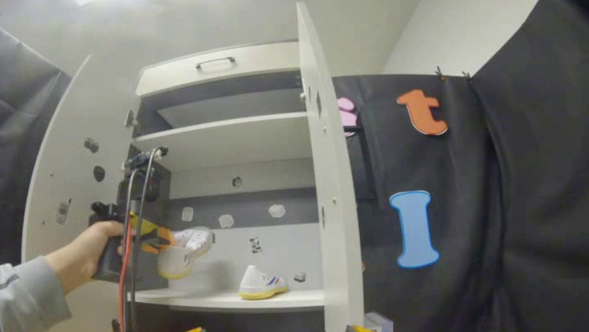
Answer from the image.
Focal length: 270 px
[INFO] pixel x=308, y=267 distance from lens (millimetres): 735
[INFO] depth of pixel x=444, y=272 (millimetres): 814
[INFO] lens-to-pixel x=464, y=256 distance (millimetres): 822
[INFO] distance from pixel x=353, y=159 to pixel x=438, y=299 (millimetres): 709
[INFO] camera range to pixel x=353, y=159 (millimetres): 1044
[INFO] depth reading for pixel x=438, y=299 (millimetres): 781
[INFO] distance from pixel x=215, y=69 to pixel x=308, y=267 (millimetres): 734
